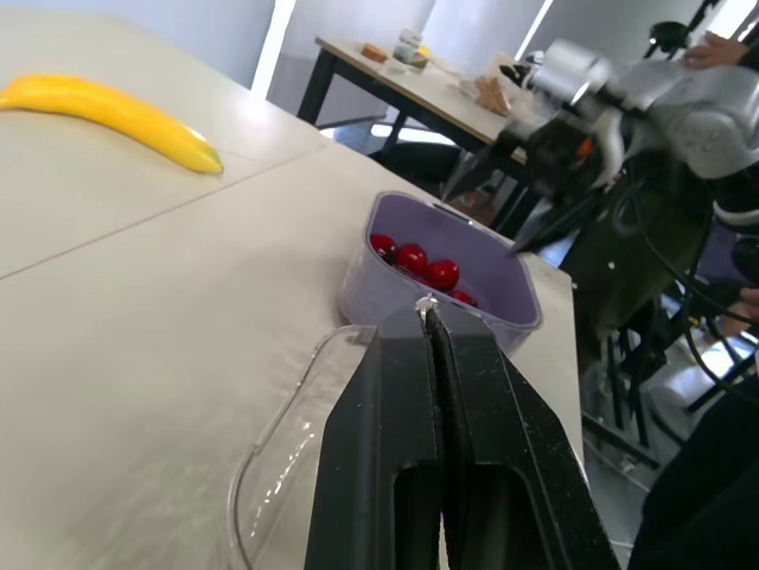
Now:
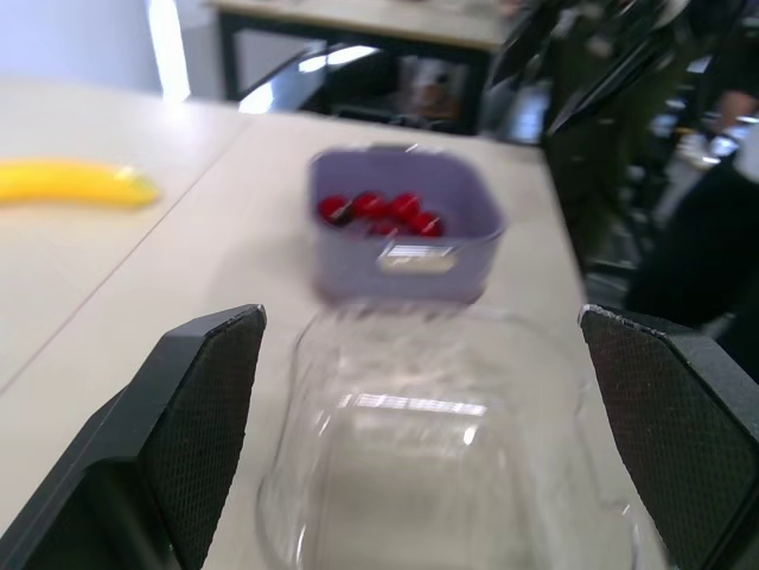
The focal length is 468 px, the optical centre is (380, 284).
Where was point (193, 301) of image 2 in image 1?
[217, 274]
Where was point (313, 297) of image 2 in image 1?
[332, 318]
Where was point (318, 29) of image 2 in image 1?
[407, 100]
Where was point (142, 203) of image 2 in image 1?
[202, 171]
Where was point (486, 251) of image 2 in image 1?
[517, 338]
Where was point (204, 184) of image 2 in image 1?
[264, 179]
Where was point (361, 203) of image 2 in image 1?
[406, 252]
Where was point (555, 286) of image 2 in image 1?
[560, 403]
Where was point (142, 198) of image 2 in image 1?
[205, 166]
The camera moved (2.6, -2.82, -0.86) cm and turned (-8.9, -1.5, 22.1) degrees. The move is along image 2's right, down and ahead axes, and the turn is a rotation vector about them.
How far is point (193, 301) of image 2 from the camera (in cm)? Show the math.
In image 1: (217, 274)
Lens distortion: small
Without the rotation = (217, 274) rotated by (8.9, 1.5, -22.1) degrees = (224, 263)
Disparity in y = 263 − 301 = -38 px
Pixels from centre = 263 − 284 = -21 px
Depth = (focal length × move down − pixels from centre × move ahead) / disparity = (468 × (-2.82) − (-21) × (-0.86)) / (-38) = (-1319.76 − 18.06) / (-38) = -1337.82 / (-38) = 35.2 cm
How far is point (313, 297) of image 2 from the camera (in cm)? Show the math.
In image 1: (332, 318)
Lens distortion: small
Without the rotation = (332, 318) rotated by (8.9, 1.5, -22.1) degrees = (347, 260)
Disparity in y = 260 − 297 = -37 px
Pixels from centre = 260 − 284 = -24 px
Depth = (focal length × move down − pixels from centre × move ahead) / disparity = (468 × (-2.82) − (-24) × (-0.86)) / (-37) = (-1319.76 − 20.64) / (-37) = -1340.4 / (-37) = 36.2 cm
